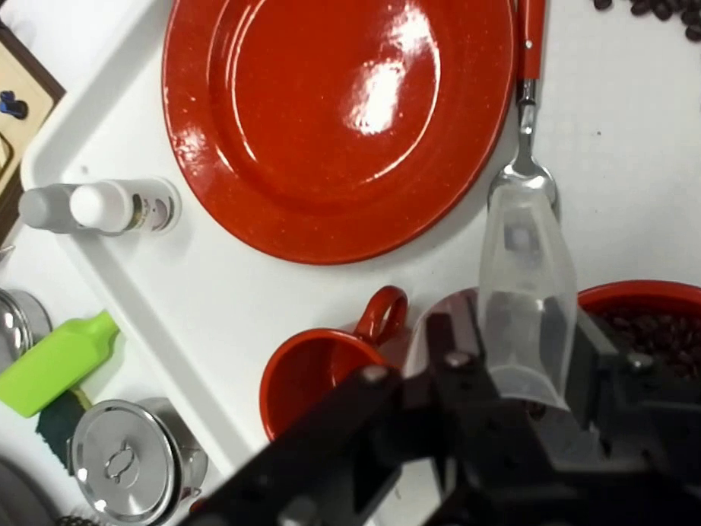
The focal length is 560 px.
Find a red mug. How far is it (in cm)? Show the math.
Position in the image: (320, 355)
Edge pixels: (259, 401), (406, 316)
Size in pixels = sqrt((406 - 259)^2 + (401 - 316)^2) = 170 px
Physical size: about 10.4 cm
Distance = focal length * physical size / size in pixels = 560 * 10.4 / 170 = 34.3 cm
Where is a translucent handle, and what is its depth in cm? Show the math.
Position in the image: (526, 284)
Edge pixels: (478, 292), (576, 299)
Size in pixels = sqrt((576 - 478)^2 + (299 - 292)^2) = 98 px
Physical size: about 2.7 cm
Distance = focal length * physical size / size in pixels = 560 * 2.7 / 98 = 15.4 cm
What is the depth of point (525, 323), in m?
0.156
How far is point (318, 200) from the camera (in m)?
0.391
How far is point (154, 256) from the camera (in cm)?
44.9
